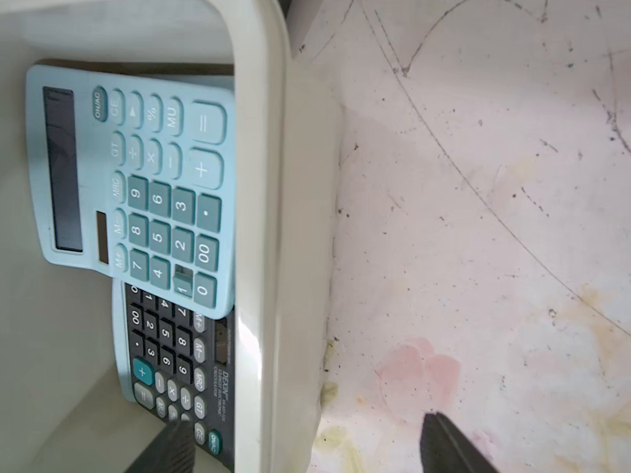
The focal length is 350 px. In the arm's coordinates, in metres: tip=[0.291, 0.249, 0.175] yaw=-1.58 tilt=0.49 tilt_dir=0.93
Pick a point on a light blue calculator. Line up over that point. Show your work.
Light blue calculator: pixel (131, 142)
Where the gripper would land: (399, 275)
Error right in the picture ≈ -0.139 m
Error up in the picture ≈ 0.081 m
Picture right, in the arm's axes = (cos(yaw), sin(yaw)) = (cos(-1.58), sin(-1.58)) = (-0.009, -1.000)
Picture up, in the arm's axes = (-sin(yaw), cos(yaw)) = (1.000, -0.009)
Move = error right · picture right + error up · picture up = -0.139 · (-0.009, -1.000) + 0.081 · (1.000, -0.009) = (0.082, 0.138) m
Goal = tip + move = (0.291, 0.249) + (0.082, 0.138) = (0.373, 0.387) m
Length of the move = √(0.082² + 0.138²) = 0.161 m
Lined up already (within 0.02 m)? 0.161 ≥ 0.02, so no
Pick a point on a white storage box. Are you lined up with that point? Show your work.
White storage box: pixel (176, 2)
Where the gripper would land: (399, 275)
Error right in the picture ≈ -0.054 m
Error up in the picture ≈ 0.117 m
Picture right, in the arm's axes = (cos(yaw), sin(yaw)) = (cos(-1.58), sin(-1.58)) = (-0.009, -1.000)
Picture up, in the arm's axes = (-sin(yaw), cos(yaw)) = (1.000, -0.009)
Move = error right · picture right + error up · picture up = -0.054 · (-0.009, -1.000) + 0.117 · (1.000, -0.009) = (0.117, 0.053) m
Goal = tip + move = (0.291, 0.249) + (0.117, 0.053) = (0.408, 0.302) m
Length of the move = √(0.117² + 0.053²) = 0.128 m
Lined up (within 0.02 m)? 0.128 ≥ 0.02, so no
